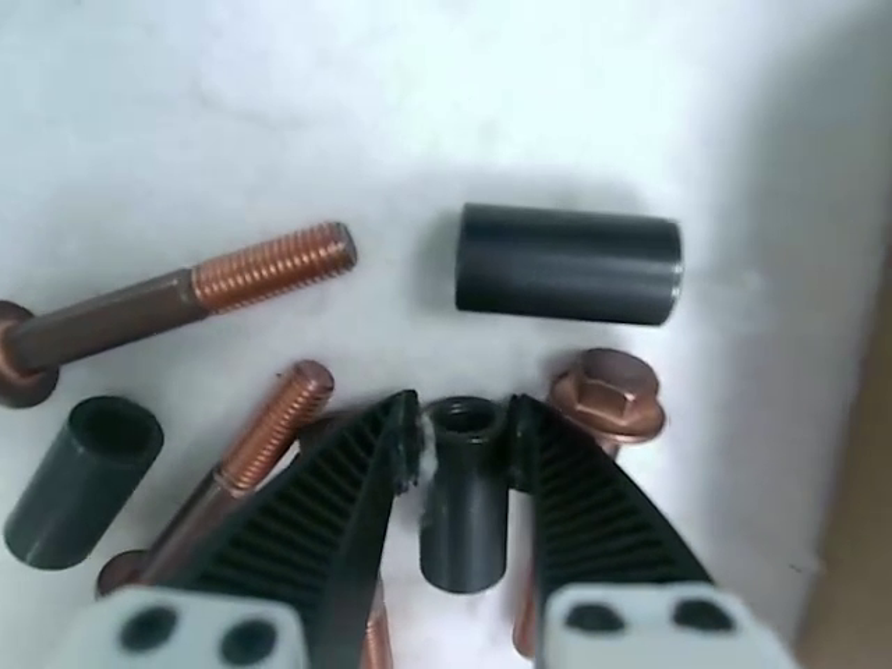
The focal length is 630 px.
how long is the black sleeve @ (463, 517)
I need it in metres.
0.042 m
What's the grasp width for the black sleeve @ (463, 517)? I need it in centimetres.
1.7 cm
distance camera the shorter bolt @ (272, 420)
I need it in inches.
5.0 in
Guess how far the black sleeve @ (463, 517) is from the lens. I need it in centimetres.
12.7 cm
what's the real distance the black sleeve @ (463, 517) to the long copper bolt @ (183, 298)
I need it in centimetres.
6.8 cm
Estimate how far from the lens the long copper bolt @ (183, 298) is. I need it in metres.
0.114 m
